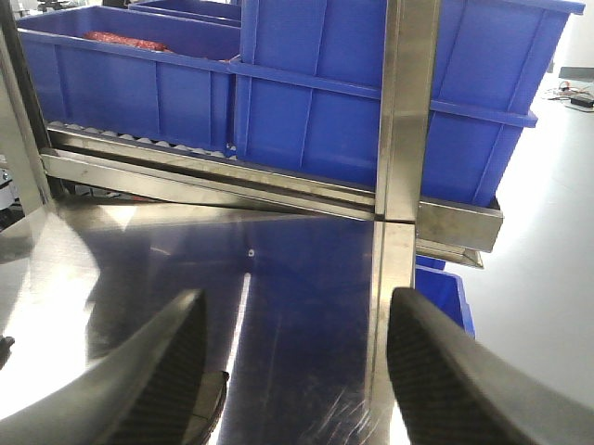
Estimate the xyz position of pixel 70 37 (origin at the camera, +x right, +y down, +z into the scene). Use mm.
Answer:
(-399, -299, 812)

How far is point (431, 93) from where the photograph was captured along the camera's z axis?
1.982 ft

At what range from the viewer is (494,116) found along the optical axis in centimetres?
68.0

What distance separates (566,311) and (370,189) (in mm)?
1317

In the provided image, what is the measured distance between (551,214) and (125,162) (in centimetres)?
217.3

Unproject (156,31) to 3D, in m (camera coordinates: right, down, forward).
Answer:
(-0.340, -0.427, 1.115)

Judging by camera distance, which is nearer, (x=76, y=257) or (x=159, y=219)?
(x=76, y=257)

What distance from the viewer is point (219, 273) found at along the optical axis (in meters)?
0.59

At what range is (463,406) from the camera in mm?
76

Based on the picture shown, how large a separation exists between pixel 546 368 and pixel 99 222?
1376 mm

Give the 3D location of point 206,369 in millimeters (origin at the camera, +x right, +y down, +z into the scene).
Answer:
(-89, 159, 453)

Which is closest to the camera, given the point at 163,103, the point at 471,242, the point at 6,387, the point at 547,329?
the point at 6,387

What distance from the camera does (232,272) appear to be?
0.59m

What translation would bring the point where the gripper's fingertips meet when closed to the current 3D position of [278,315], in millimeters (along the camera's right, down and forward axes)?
(-21, 92, 398)

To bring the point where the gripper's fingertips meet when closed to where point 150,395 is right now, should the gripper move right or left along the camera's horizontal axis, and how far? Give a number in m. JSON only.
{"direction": "left", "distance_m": 0.025}

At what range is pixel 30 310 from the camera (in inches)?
21.11

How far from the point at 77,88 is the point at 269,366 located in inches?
26.86

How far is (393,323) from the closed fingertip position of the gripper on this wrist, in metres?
0.03

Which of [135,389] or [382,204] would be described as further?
[382,204]

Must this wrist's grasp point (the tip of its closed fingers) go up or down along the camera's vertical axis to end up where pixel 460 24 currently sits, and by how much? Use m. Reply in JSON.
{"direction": "up", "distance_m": 0.282}

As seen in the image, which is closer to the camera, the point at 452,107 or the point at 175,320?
the point at 175,320

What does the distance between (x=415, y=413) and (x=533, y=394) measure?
34 millimetres

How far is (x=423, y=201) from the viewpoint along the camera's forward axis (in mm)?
742

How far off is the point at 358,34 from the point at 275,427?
0.54 m

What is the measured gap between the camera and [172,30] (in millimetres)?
1106

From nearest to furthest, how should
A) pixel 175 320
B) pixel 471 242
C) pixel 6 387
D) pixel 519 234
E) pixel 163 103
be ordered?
pixel 175 320 → pixel 6 387 → pixel 471 242 → pixel 163 103 → pixel 519 234

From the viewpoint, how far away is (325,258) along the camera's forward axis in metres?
0.62
